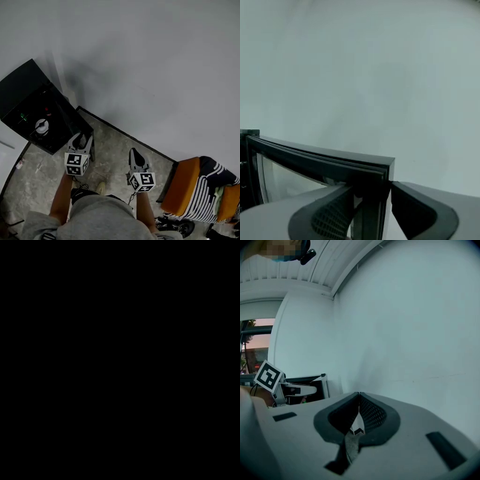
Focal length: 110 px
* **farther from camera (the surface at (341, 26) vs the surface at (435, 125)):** The surface at (341, 26)
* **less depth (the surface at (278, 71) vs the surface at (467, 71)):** The surface at (467, 71)
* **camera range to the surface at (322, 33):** 69.2 centimetres
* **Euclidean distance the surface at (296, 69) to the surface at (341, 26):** 43.7 centimetres
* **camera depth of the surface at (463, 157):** 48.5 centimetres
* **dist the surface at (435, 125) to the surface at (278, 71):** 107.1 centimetres
